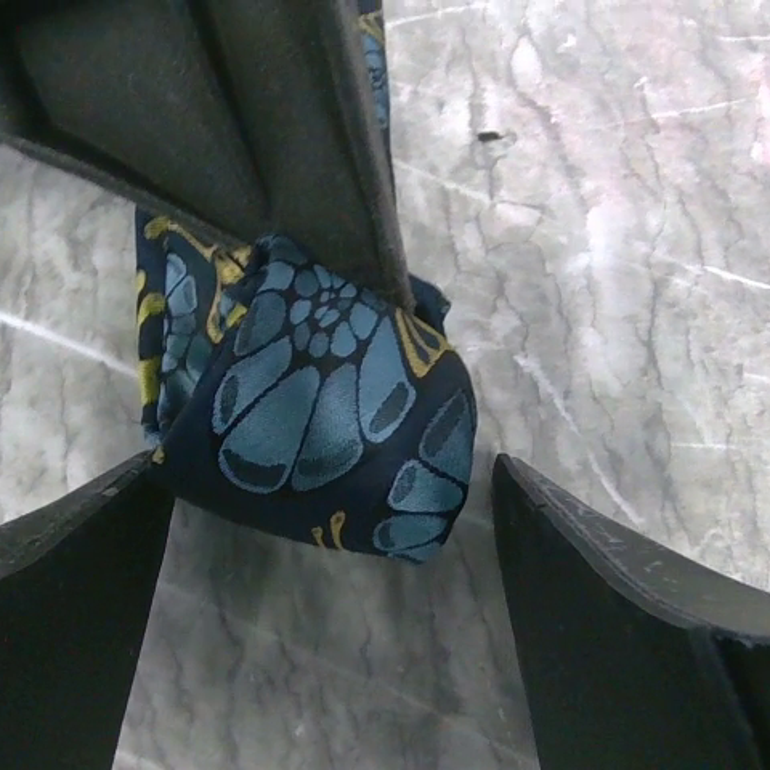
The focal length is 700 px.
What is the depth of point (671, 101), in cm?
17.4
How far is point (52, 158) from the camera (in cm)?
11.9
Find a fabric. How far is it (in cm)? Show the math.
Position in the image: (308, 400)
Edges: (271, 533), (317, 262)
Span in pixels = sqrt((317 - 271)^2 + (533 - 262)^2) = 275 px
Actual span ≈ 5.0 cm
Distance from the camera = focal length * actual span / span in pixels = 700 * 5.0 / 275 = 12.7 cm
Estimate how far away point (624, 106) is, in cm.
17.4
